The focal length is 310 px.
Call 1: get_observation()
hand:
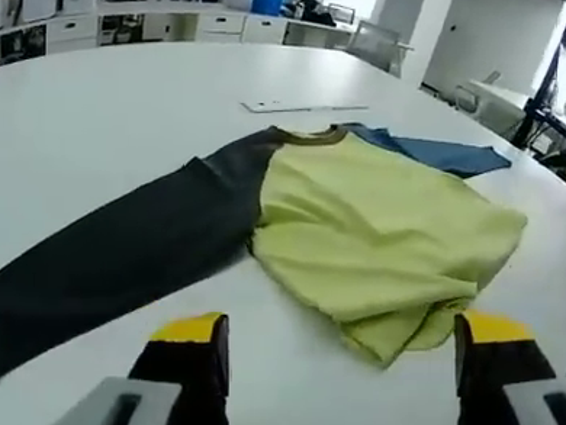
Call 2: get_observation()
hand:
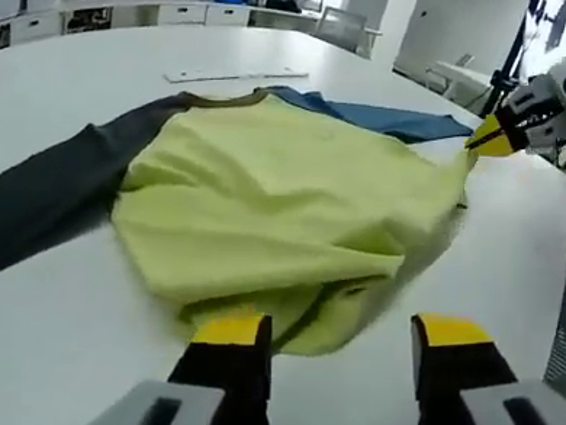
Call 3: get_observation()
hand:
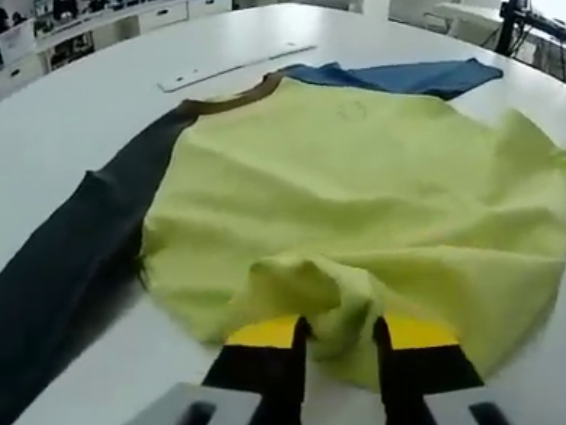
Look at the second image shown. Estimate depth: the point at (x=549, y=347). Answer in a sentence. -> The z-distance from the camera to the point at (x=549, y=347) is 16.1 centimetres.
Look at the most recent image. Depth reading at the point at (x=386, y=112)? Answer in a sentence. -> Looking through the camera, the point at (x=386, y=112) is about 29.8 centimetres away.
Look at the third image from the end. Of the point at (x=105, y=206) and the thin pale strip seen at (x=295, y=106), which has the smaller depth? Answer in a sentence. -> Comparing the point at (x=105, y=206) and the thin pale strip seen at (x=295, y=106), the smaller distance from the camera belongs to the point at (x=105, y=206).
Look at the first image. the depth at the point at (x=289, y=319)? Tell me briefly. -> The point at (x=289, y=319) is at a depth of 21.9 centimetres.
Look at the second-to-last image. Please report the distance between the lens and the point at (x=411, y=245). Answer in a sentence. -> From the lens, the point at (x=411, y=245) is about 20.2 centimetres away.
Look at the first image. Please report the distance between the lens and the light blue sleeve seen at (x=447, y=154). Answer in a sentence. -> The camera is separated from the light blue sleeve seen at (x=447, y=154) by 51.3 centimetres.
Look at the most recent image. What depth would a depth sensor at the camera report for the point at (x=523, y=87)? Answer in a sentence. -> The point at (x=523, y=87) has a depth from the camera of 40.0 centimetres.
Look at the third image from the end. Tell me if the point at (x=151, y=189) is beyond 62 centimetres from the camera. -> no
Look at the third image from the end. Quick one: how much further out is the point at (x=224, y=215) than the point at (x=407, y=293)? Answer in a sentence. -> The depth of the point at (x=224, y=215) minus the depth of the point at (x=407, y=293) comes out to 7.5 centimetres.
